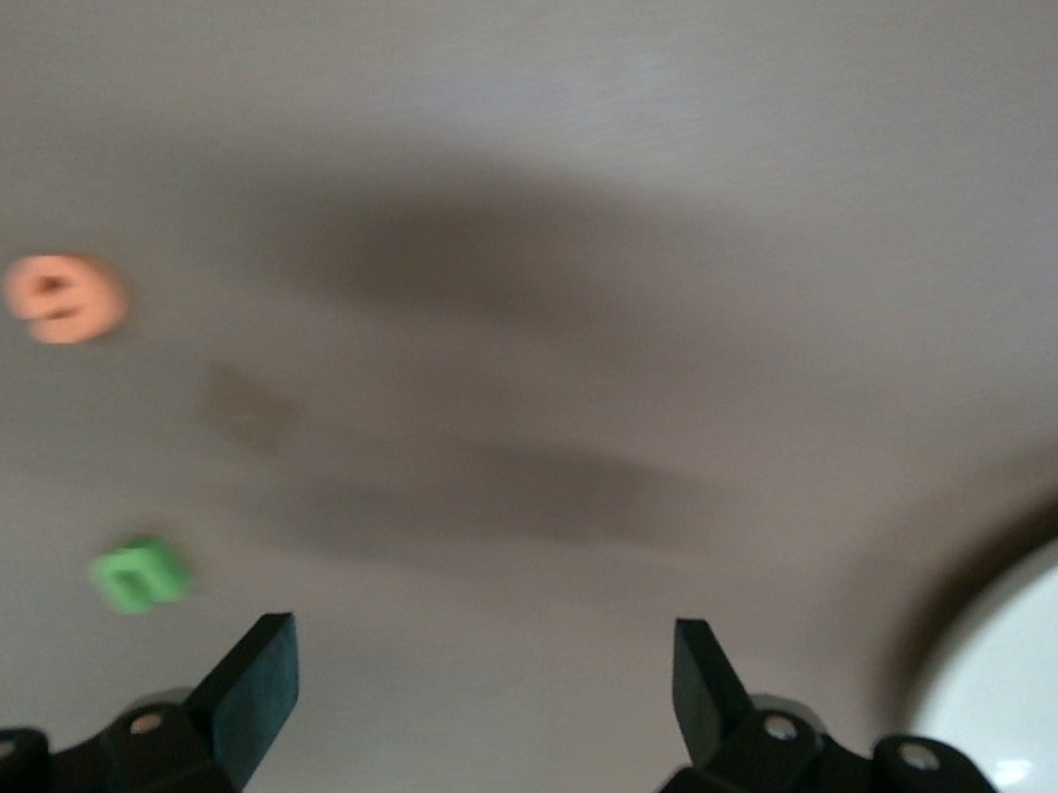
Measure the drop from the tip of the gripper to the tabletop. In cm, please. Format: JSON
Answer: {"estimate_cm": 5.8}
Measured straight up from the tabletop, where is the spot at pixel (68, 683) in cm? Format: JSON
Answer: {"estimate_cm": 0.0}
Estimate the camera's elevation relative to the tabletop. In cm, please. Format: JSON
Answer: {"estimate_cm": 19.0}
